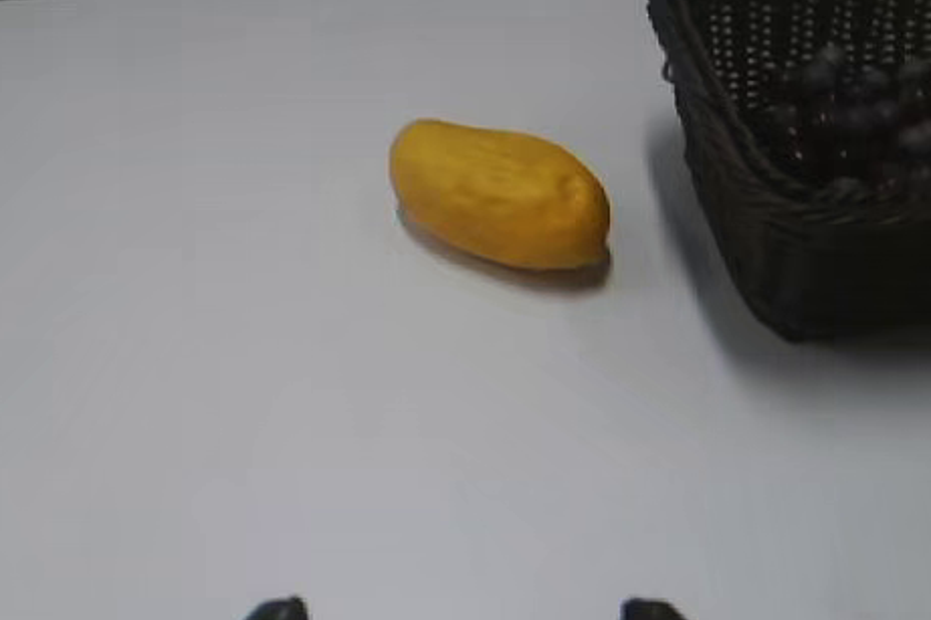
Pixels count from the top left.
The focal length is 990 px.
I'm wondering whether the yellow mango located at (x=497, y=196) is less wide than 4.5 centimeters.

no

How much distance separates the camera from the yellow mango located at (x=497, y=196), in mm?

Depth: 461 millimeters.

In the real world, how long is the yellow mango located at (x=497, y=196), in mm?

About 109 millimeters, I think.

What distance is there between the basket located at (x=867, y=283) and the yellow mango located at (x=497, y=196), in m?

Approximately 0.16 meters.

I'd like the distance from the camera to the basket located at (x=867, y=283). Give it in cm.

41 centimeters or so.

